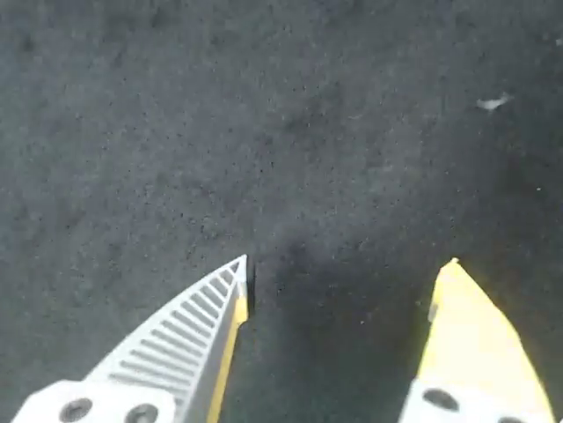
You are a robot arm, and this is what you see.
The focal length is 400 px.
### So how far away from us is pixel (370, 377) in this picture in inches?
5.8

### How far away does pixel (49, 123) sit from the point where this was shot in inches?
5.4

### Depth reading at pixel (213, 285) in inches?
4.5

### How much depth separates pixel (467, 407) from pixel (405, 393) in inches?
3.3

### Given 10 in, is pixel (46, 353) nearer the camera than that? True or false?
True

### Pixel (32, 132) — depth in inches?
5.4

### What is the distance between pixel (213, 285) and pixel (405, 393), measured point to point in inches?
3.4

